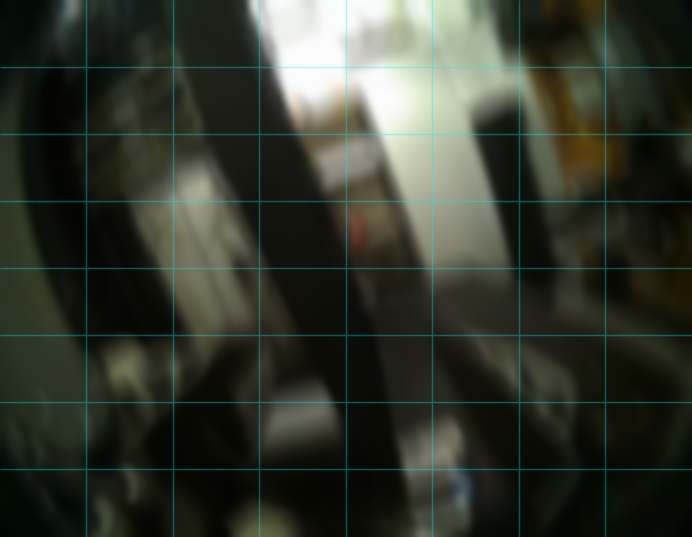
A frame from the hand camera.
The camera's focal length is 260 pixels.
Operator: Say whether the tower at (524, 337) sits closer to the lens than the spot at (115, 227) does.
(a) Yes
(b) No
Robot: a
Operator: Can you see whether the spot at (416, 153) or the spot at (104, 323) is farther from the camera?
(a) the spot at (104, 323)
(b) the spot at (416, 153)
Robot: b
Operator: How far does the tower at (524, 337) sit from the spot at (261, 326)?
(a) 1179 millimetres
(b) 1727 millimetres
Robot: b
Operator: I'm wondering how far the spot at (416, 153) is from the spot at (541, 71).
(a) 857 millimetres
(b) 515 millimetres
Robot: a
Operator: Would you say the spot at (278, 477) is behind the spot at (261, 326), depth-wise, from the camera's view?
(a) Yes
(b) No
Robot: b
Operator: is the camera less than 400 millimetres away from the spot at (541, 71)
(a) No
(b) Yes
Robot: a
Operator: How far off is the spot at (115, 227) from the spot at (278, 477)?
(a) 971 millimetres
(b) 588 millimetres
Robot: a
